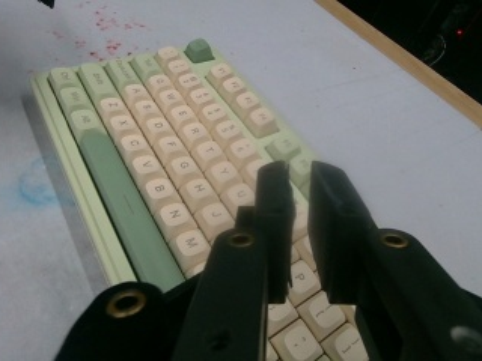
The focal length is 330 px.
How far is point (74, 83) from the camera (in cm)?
22.0
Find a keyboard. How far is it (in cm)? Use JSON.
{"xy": [167, 130], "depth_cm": 20.9}
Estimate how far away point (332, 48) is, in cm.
40.6
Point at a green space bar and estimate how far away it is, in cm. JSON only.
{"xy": [149, 254], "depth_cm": 15.5}
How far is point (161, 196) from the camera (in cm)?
17.6
